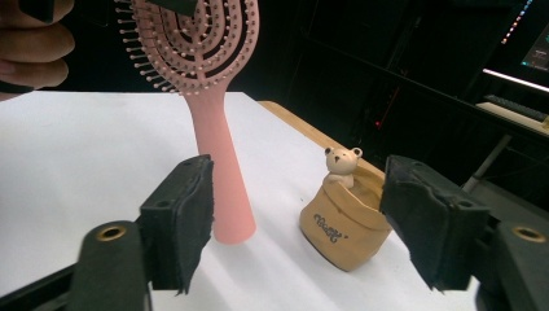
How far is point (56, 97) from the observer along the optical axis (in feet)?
1.274

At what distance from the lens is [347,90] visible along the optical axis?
1.662 meters

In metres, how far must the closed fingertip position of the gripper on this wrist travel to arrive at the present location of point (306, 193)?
0.259

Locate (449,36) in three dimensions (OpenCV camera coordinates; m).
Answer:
(0.897, -0.603, 1.423)

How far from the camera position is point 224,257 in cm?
24.4

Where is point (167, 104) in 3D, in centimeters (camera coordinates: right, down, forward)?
(-17.9, -8.6, 47.3)

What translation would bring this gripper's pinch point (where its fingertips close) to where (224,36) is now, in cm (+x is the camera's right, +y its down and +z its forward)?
(-3.7, -7.5, 5.1)

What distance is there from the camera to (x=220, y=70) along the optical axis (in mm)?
174

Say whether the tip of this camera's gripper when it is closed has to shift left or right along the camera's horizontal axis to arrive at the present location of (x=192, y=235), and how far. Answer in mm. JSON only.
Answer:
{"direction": "left", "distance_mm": 31}

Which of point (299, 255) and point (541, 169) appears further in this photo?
point (541, 169)

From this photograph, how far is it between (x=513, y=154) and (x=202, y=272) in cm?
163.6

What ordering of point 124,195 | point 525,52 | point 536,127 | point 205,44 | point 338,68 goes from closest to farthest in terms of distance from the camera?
point 205,44
point 124,195
point 536,127
point 525,52
point 338,68

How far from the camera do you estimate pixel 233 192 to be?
19.5 cm

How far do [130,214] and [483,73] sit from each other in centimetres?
157.4

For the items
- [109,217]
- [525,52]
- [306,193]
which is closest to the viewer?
[109,217]

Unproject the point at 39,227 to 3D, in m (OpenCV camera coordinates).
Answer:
(-0.184, 0.057, 0.219)

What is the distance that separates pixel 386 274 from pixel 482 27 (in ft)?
4.936

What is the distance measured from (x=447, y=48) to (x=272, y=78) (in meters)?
0.911

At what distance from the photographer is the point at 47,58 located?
0.550 ft

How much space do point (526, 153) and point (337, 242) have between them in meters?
1.529

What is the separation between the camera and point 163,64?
0.563ft

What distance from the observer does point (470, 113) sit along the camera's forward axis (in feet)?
3.088

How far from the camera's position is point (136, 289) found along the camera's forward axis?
0.155 ft

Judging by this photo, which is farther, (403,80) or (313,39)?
(313,39)

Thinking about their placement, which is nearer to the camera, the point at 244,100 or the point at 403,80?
the point at 244,100

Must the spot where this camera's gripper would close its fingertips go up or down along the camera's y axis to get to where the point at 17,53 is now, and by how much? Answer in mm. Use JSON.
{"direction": "up", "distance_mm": 64}

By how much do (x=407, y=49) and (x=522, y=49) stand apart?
548mm
